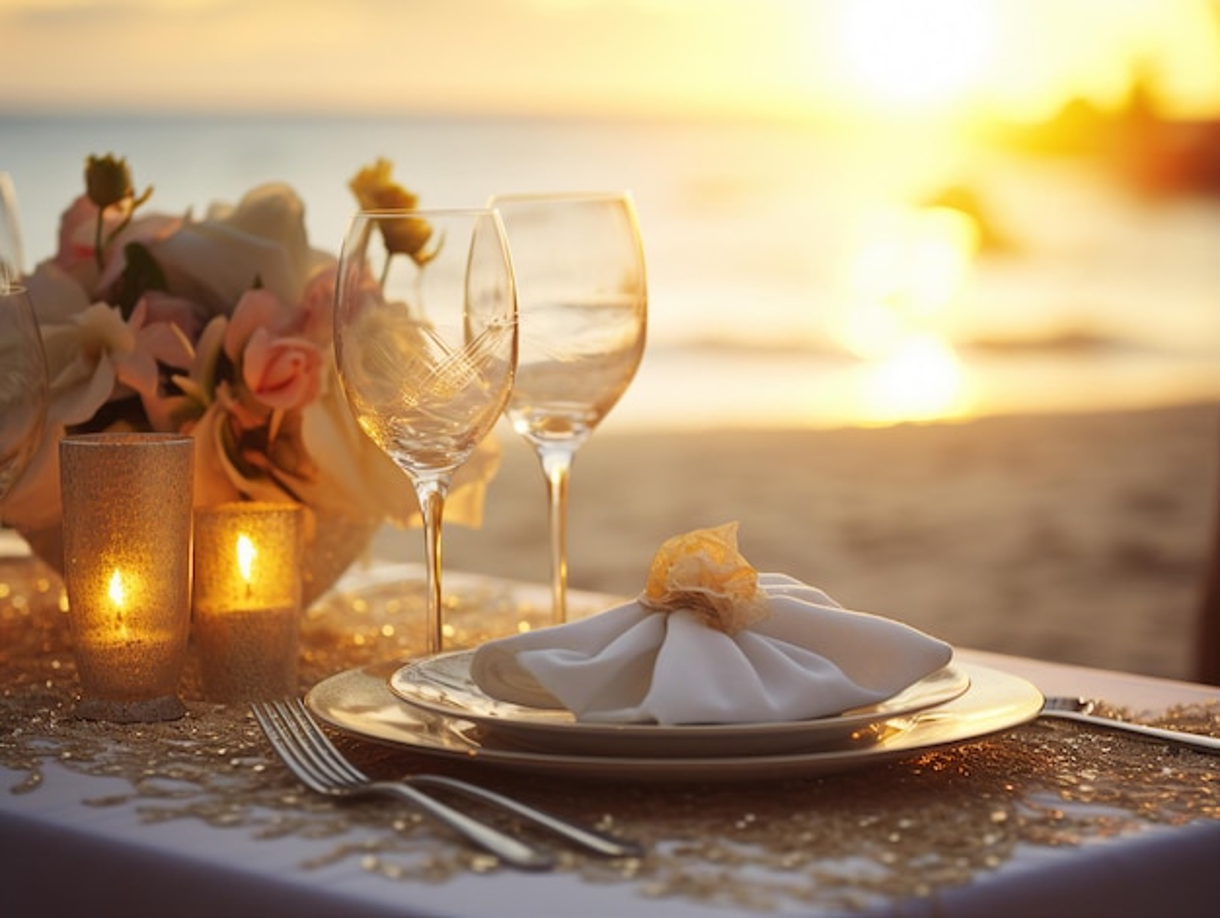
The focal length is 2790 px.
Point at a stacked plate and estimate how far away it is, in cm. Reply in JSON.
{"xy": [663, 751], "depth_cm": 112.4}
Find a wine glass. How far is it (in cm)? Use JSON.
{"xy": [425, 349], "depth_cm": 127.2}
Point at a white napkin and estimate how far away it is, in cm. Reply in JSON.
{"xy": [710, 663], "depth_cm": 114.2}
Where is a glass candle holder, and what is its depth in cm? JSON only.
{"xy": [127, 570], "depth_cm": 131.4}
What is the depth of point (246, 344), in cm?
145.9
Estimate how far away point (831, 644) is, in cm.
118.3
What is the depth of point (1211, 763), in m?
1.208
